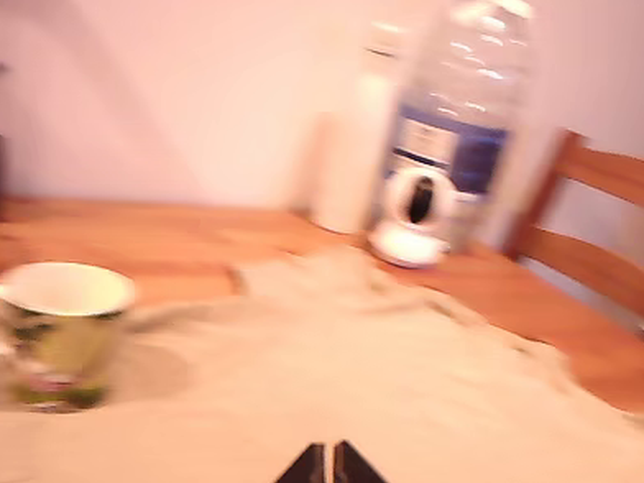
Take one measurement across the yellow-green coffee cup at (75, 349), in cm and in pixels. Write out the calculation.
True size ~ 10.8 cm
Endpoints: (39, 263), (98, 402)
Size in pixels = sqrt((98 - 39)**2 + (402 - 263)**2) = 151 px
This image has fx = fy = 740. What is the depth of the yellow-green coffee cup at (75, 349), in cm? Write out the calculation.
Depth = focal length * true size / size in pixels = 740 * 10.8 / 151 = 52.9 cm
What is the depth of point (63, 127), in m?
0.86
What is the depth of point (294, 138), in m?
0.99
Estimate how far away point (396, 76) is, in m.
0.94
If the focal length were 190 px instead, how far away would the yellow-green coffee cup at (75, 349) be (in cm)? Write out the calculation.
Depth = focal length * true size / size in pixels = 190 * 10.8 / 151 = 13.6 cm
